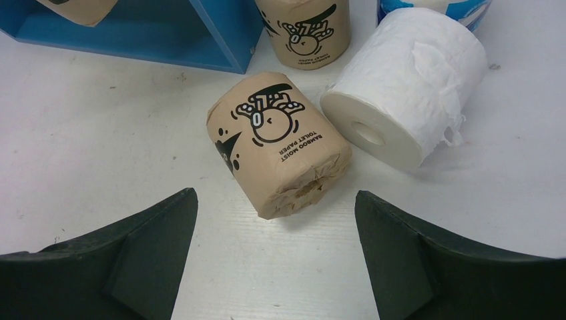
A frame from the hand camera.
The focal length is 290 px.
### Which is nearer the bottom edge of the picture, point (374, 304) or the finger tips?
point (374, 304)

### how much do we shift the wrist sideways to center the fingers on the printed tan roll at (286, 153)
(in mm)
right: 7 millimeters

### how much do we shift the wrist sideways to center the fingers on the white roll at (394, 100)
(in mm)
right: 90 millimeters

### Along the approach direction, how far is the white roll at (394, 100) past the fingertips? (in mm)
95 millimeters

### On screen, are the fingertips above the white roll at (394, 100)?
no

